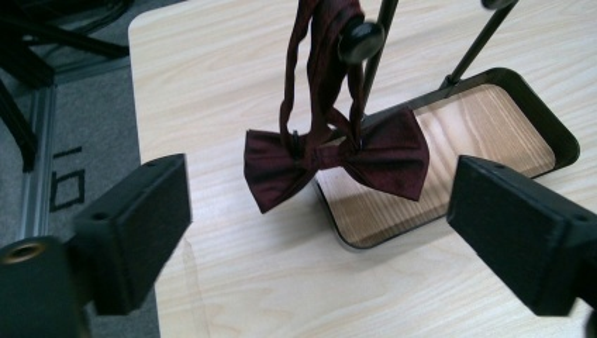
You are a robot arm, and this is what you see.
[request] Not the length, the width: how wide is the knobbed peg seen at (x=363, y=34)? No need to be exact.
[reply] The knobbed peg seen at (x=363, y=34): about 0.01 m.
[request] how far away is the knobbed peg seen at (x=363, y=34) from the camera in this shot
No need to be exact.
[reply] It's 0.08 m away.
